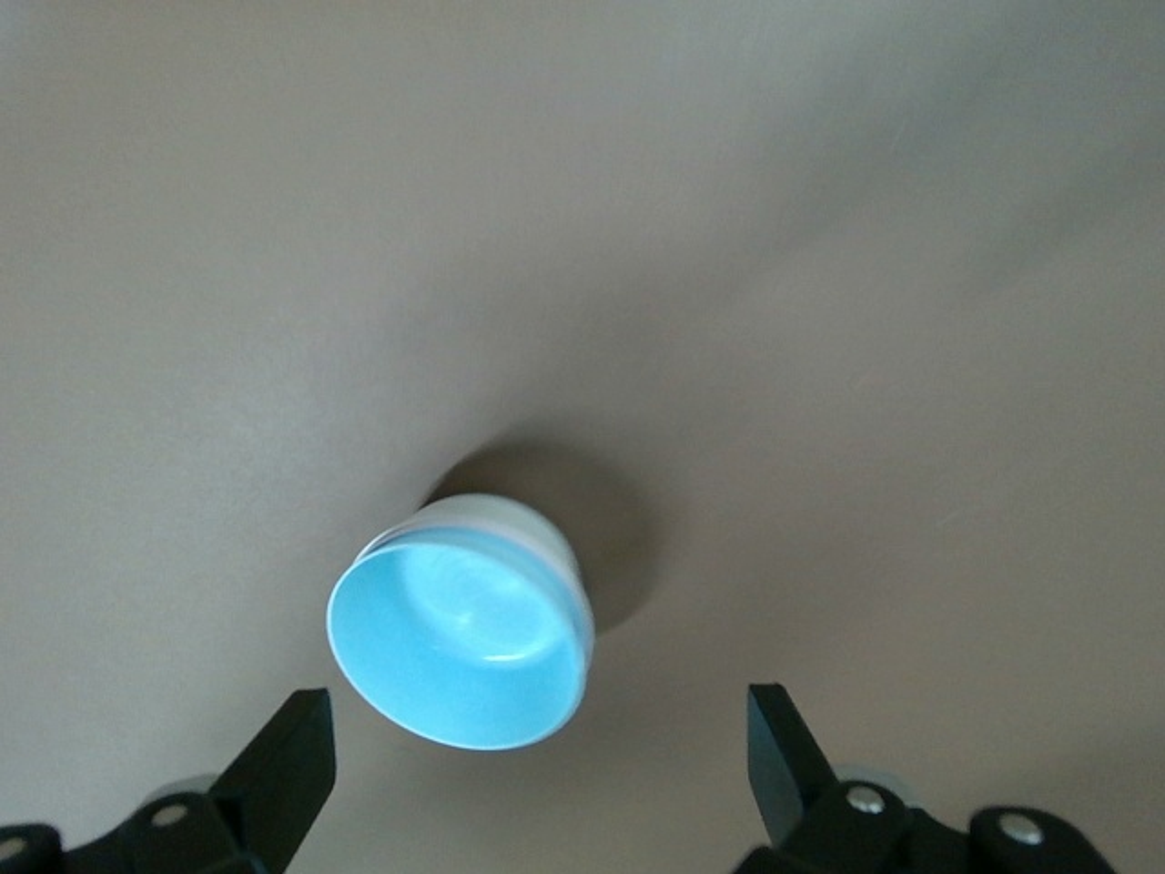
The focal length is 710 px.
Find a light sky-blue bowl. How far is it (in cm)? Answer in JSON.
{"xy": [463, 647], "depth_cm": 33.6}
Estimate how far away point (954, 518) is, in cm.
32.7
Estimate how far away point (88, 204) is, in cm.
30.7
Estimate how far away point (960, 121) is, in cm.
26.5
